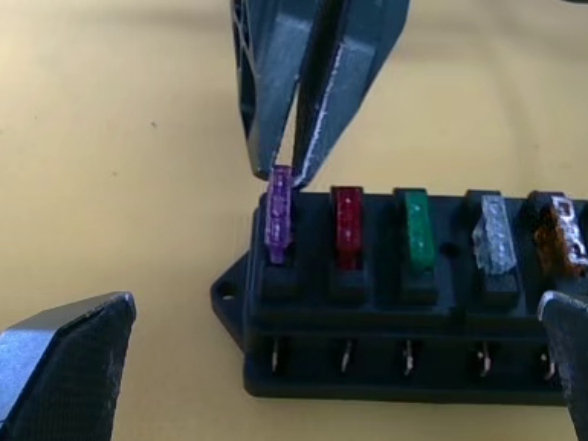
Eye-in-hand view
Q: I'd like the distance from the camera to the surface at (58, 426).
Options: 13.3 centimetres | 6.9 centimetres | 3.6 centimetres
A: 6.9 centimetres
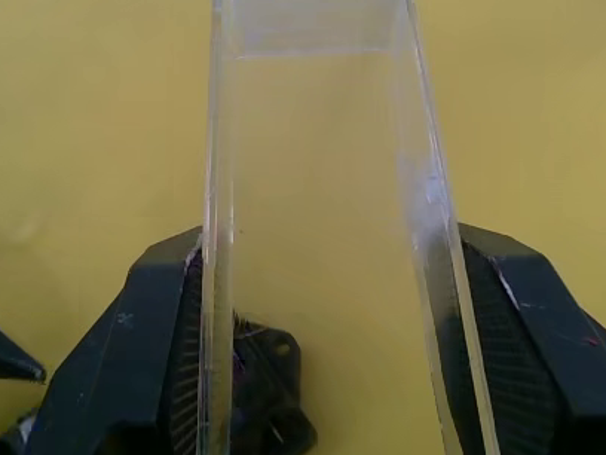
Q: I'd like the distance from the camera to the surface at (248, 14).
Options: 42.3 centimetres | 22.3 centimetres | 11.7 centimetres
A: 11.7 centimetres
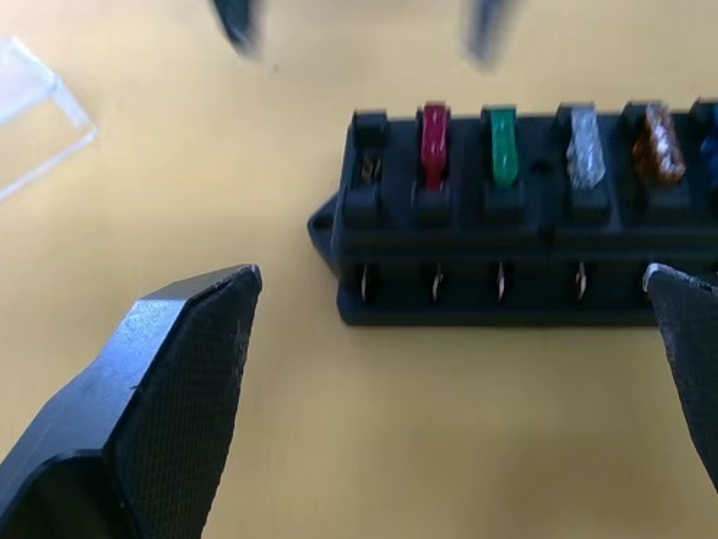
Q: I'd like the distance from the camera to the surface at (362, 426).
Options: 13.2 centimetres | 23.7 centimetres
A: 13.2 centimetres
